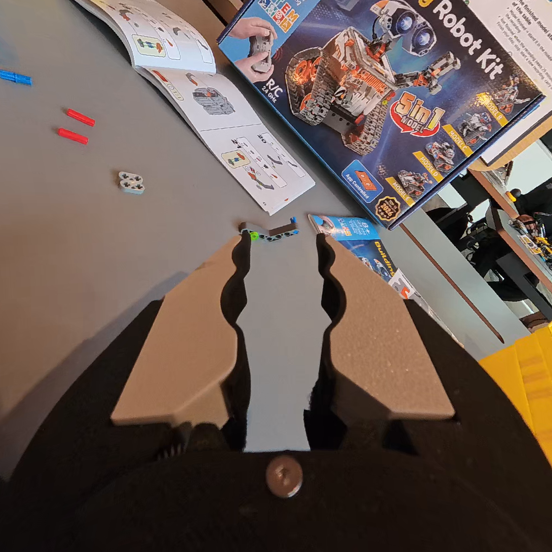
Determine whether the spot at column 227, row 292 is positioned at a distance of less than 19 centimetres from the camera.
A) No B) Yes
B)
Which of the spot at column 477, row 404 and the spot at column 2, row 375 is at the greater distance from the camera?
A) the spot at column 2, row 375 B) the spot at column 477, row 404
A)
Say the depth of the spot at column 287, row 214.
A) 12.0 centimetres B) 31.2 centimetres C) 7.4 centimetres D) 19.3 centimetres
B)
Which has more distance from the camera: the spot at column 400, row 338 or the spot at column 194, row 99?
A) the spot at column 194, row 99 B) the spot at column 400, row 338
A)
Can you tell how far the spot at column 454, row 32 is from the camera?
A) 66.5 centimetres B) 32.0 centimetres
B)
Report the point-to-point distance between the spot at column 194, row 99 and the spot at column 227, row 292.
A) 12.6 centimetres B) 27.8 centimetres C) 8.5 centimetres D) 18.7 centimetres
B)
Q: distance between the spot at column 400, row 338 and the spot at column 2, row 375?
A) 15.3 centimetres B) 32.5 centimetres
A)
